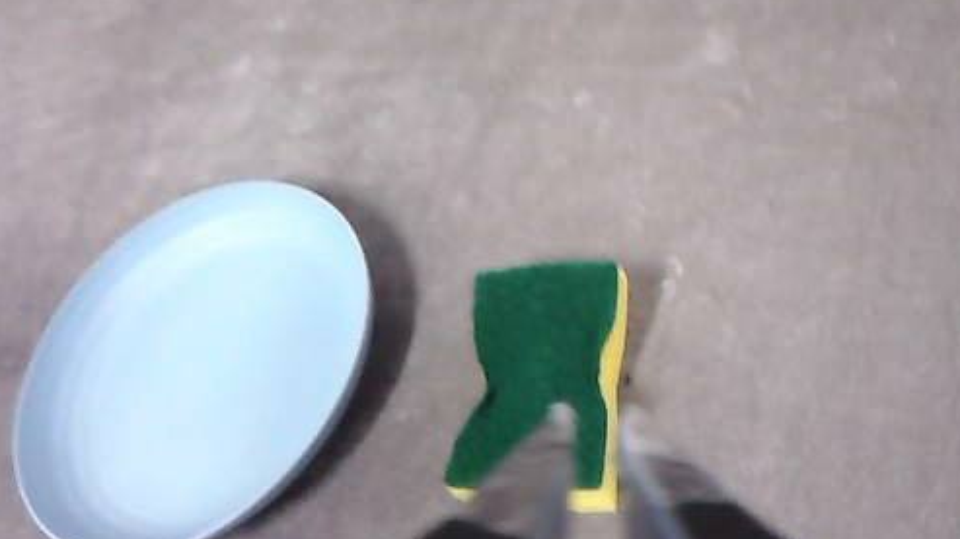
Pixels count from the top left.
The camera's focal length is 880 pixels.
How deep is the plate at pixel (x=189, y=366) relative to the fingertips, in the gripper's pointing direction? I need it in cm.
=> 29 centimetres
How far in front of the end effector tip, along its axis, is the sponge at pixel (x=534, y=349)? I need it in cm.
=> 21 centimetres
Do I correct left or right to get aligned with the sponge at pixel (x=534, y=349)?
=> left
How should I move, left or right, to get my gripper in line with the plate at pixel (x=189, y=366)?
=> left
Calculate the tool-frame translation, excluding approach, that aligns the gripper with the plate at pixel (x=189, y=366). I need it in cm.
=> 21 centimetres to the left, then 14 centimetres down
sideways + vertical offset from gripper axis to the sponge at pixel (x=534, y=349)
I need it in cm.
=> 3 centimetres to the left, then 9 centimetres down
